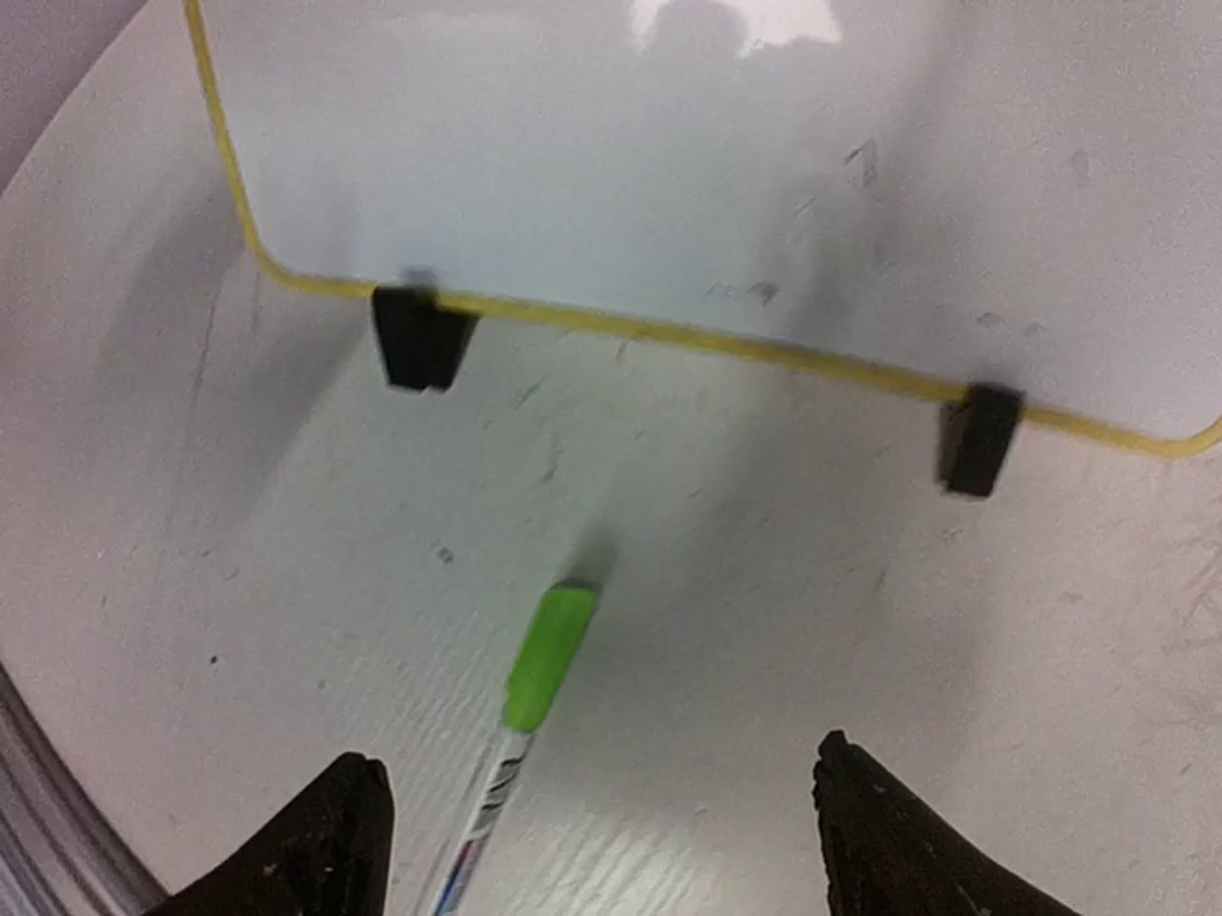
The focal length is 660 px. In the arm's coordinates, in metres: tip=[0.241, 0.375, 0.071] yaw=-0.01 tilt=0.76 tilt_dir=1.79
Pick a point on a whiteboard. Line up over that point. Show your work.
Whiteboard: at (944, 189)
Spot straight below the gripper: (667, 725)
Error right in the image ~ 0.070 m
Error up in the image ~ 0.108 m
Image right, in the arm's axes = (cos(yaw), sin(yaw)) = (cos(-0.01), sin(-0.01)) = (1.000, -0.010)
Image up, in the arm's axes = (-sin(yaw), cos(yaw)) = (0.010, 1.000)
Move = error right * image right + error up * image up = 0.070 * (1.000, -0.010) + 0.108 * (0.010, 1.000) = (0.071, 0.107) m
Target = tip + move = (0.241, 0.375) + (0.071, 0.107) = (0.312, 0.482) m
Length of the move = sqrt(0.071**2 + 0.107**2) = 0.128 m
Already lined up (within 0.02 m)? 0.128 >= 0.02, so no
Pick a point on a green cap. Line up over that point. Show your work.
Green cap: at (566, 609)
Spot straight below the gripper: (667, 725)
Error right in the image ~ -0.025 m
Error up in the image ~ 0.033 m
Image right, in the arm's axes = (cos(yaw), sin(yaw)) = (cos(-0.01), sin(-0.01)) = (1.000, -0.010)
Image up, in the arm's axes = (-sin(yaw), cos(yaw)) = (0.010, 1.000)
Move = error right * image right + error up * image up = -0.025 * (1.000, -0.010) + 0.033 * (0.010, 1.000) = (-0.025, 0.033) m
Target = tip + move = (0.241, 0.375) + (-0.025, 0.033) = (0.216, 0.408) m
Length of the move = sqrt((-0.025)**2 + 0.033**2) = 0.041 m
Already lined up (within 0.02 m)? 0.041 >= 0.02, so no
